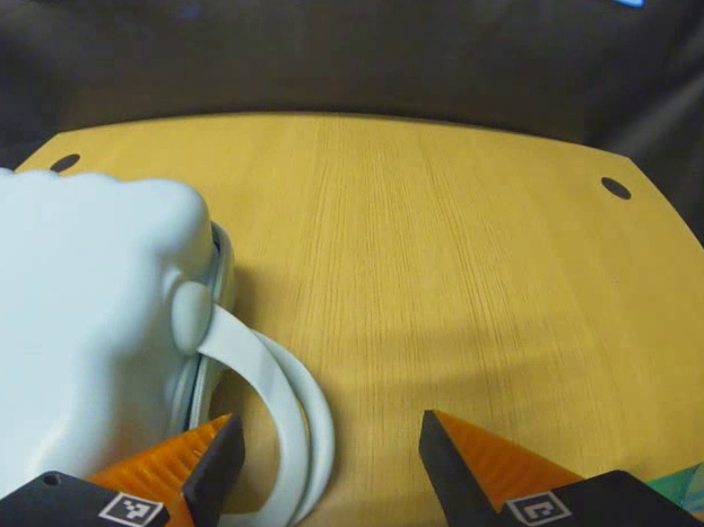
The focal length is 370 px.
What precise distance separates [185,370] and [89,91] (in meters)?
0.579

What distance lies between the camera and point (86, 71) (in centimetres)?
38.1

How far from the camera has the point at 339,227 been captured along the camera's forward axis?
1.105 feet

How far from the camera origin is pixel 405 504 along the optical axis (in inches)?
6.82

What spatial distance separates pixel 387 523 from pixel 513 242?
30.1 cm

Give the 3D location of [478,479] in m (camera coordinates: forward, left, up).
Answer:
(0.091, -0.042, -0.077)

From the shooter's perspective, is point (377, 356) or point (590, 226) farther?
point (590, 226)

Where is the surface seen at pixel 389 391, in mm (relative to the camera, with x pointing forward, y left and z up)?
(229, -26, -97)

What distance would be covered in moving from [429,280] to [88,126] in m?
0.640

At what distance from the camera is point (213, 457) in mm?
106

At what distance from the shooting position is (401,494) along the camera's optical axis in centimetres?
17.8

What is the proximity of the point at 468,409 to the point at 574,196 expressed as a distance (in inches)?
14.06

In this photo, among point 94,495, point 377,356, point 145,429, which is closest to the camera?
point 94,495

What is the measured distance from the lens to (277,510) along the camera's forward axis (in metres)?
0.145

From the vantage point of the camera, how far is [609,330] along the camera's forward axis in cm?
27.0

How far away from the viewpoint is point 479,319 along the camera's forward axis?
273 mm

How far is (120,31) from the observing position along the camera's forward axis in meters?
0.334

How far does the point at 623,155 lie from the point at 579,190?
26.0cm

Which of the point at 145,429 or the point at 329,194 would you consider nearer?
the point at 145,429

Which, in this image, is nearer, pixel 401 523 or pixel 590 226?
pixel 401 523

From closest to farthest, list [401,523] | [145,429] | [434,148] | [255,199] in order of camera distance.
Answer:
[145,429], [401,523], [255,199], [434,148]

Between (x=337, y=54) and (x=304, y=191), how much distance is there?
0.244 metres

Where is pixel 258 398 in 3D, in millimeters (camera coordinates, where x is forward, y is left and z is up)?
(215, 60, -100)
